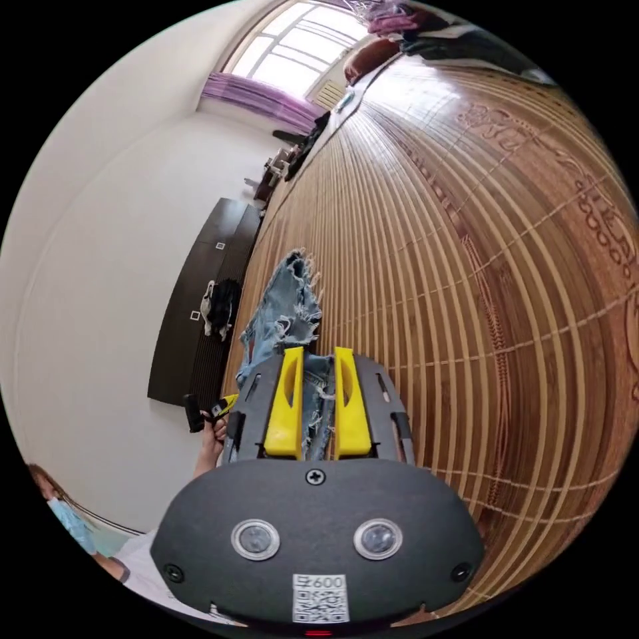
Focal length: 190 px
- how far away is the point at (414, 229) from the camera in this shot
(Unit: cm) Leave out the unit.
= 16.9
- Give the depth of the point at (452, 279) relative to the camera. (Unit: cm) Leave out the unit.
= 12.8
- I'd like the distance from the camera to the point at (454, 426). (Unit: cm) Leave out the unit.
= 10.1
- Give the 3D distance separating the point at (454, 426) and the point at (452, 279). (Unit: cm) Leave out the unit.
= 11.4
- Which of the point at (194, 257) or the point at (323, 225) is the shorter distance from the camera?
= point at (323, 225)
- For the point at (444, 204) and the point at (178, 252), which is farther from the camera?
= point at (178, 252)
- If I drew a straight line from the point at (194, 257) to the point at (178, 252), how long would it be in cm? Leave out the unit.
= 20.7
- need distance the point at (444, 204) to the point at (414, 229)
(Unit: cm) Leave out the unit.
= 4.3
